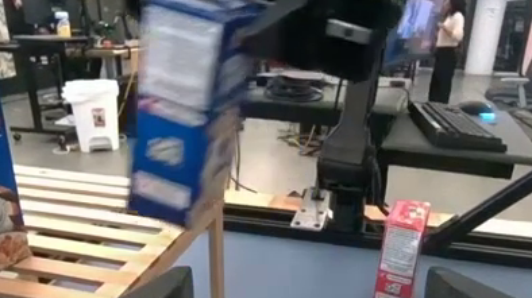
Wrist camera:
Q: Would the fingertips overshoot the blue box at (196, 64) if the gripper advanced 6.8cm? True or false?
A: false
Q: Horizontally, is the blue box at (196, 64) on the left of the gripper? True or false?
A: true
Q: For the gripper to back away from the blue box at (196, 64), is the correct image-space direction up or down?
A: down
